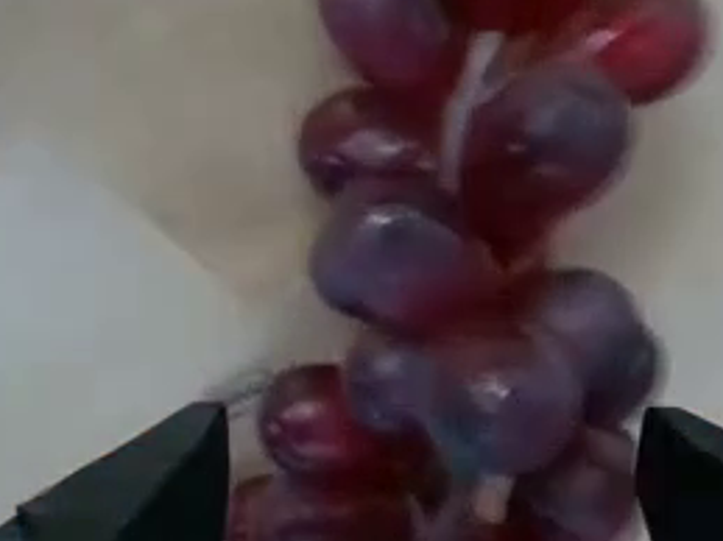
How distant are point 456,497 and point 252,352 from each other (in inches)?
1.76

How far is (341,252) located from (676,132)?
0.063 metres

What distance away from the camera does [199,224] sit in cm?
13.9

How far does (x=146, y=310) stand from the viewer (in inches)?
5.71

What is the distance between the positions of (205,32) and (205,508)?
0.066 m

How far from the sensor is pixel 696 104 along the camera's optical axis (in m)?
0.142

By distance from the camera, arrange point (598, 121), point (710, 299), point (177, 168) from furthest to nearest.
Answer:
point (710, 299) > point (177, 168) > point (598, 121)

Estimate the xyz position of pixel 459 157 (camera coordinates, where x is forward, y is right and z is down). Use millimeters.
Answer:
(123, 13, -15)

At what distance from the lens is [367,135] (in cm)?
12.3

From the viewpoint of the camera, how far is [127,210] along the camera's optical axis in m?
0.136

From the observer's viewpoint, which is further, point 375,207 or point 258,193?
point 258,193

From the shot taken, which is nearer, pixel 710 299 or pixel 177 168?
pixel 177 168

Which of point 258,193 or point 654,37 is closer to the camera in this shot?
point 654,37

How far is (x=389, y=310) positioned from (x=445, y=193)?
0.058ft

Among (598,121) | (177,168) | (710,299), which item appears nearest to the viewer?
(598,121)

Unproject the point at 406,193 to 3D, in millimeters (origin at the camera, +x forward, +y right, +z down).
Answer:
(118, 6, -10)

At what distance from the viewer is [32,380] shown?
5.84 inches

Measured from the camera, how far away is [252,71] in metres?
0.129

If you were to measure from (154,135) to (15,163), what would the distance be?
0.80 inches

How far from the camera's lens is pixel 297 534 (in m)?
0.127

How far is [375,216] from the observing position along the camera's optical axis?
0.376ft

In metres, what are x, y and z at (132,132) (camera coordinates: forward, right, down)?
(0.130, -0.033, -0.020)

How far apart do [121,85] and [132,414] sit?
5.8cm
